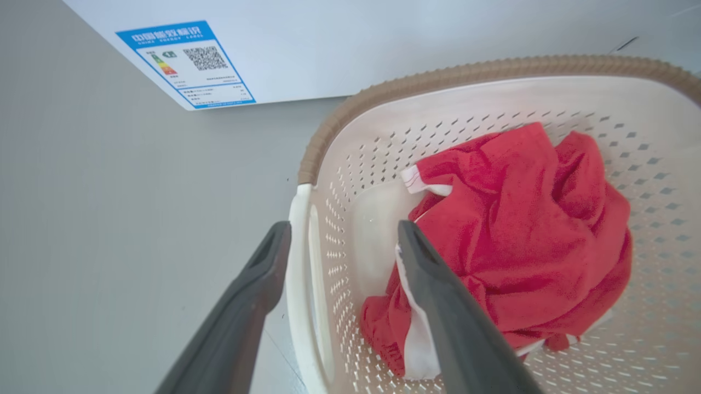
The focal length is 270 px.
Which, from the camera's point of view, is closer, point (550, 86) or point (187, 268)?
point (550, 86)

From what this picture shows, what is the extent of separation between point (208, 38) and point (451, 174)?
23.7cm

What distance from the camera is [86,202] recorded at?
319 millimetres

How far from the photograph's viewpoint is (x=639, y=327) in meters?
0.210

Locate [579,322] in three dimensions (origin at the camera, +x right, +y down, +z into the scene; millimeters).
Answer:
(175, 102, 193)

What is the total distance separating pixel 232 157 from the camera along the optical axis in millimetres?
323

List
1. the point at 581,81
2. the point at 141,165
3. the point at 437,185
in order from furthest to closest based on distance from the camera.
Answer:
the point at 141,165 → the point at 437,185 → the point at 581,81

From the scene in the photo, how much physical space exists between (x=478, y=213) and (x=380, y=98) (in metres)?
0.137

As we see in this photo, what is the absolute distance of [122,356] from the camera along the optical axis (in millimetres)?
275

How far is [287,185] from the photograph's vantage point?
31.5cm

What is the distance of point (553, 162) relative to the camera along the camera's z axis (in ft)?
0.688

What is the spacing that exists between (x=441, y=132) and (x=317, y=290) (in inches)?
6.48

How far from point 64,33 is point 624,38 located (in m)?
0.717

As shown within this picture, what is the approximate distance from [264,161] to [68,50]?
1.184 ft

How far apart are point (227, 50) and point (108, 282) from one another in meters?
0.292

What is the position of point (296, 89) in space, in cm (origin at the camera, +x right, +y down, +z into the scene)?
(-5.5, -10.6, 28.7)

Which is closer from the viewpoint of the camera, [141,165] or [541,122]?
[541,122]

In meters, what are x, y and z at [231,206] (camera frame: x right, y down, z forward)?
(-0.135, 0.021, 0.313)

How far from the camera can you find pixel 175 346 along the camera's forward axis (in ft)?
0.907

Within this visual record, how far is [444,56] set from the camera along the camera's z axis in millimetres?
254

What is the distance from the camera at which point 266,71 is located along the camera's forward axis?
0.255 metres

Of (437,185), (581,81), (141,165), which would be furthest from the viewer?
(141,165)
